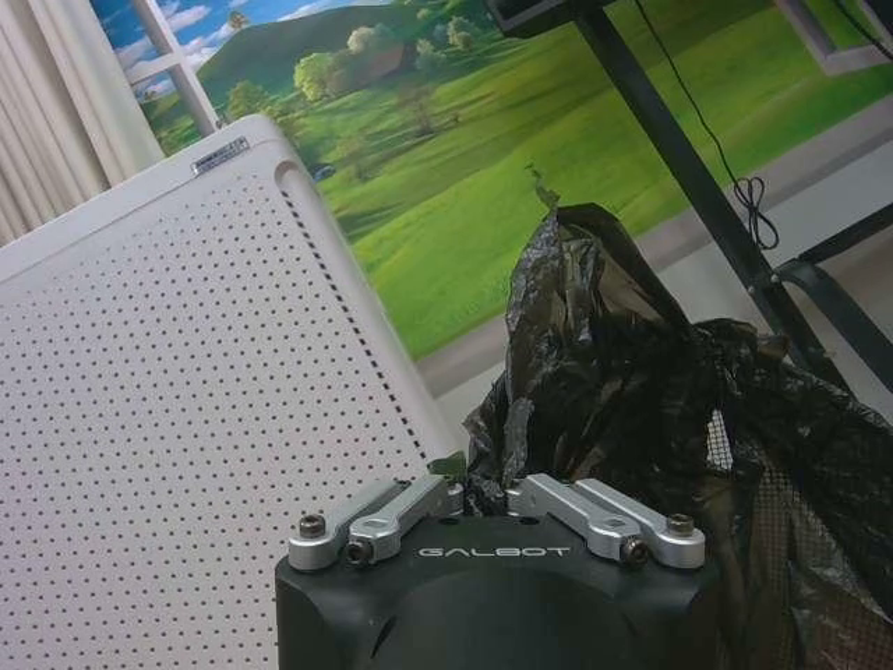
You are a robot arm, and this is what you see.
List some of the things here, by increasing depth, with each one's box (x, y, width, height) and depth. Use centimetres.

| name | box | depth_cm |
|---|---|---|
| white perforated panel | [0, 155, 448, 515] | 60.7 |
| black metal stand | [777, 260, 116, 132] | 81.8 |
| black metal stand | [575, 1, 273, 387] | 99.2 |
| beige curtain | [0, 0, 163, 246] | 107.7 |
| black cable | [635, 0, 145, 250] | 110.8 |

